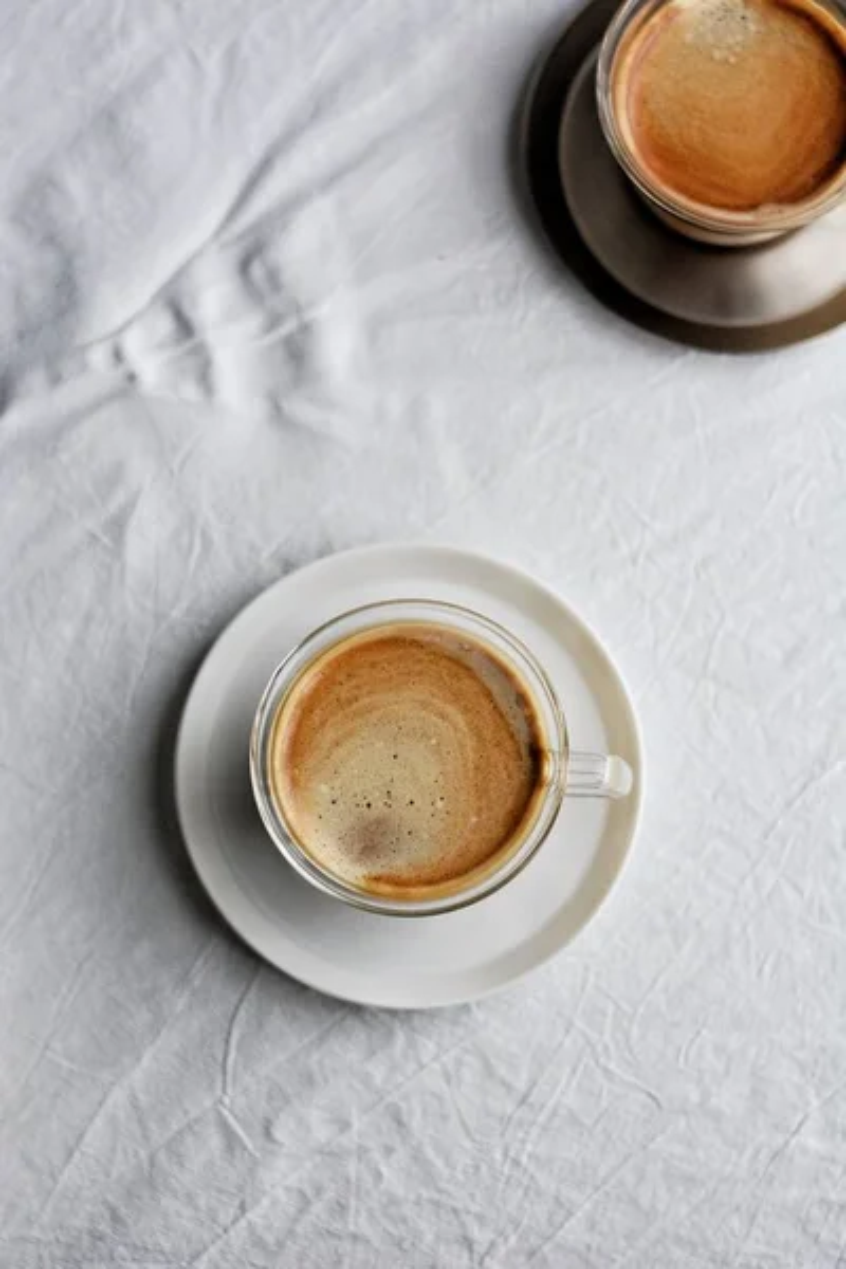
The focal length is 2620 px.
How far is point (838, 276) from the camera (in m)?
0.759
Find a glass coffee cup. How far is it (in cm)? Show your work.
Location: (546, 773)
Edge pixels: (254, 730), (631, 777)
Span in pixels = √((631 - 254)² + (777 - 730)²) = 380 px
Physical span ≈ 10.7 cm
Depth = focal length · physical span / span in pixels = 2620 · 10.7 / 380 = 73.8 cm
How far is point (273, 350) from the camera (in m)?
0.778
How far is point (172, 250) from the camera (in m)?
0.780
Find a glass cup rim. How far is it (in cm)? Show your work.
Location: (322, 646)
Edge pixels: (263, 692), (555, 819)
Span in pixels = √((555 - 263)² + (819 - 692)²) = 318 px
Physical span ≈ 9.0 cm
Depth = focal length · physical span / span in pixels = 2620 · 9.0 / 318 = 74.2 cm
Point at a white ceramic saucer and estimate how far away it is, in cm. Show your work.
Location: (341, 927)
Edge pixels: (345, 555), (447, 1003)
Span in pixels = √((447 - 345)² + (1003 - 555)²) = 459 px
Physical span ≈ 13.2 cm
Depth = focal length · physical span / span in pixels = 2620 · 13.2 / 459 = 75.3 cm
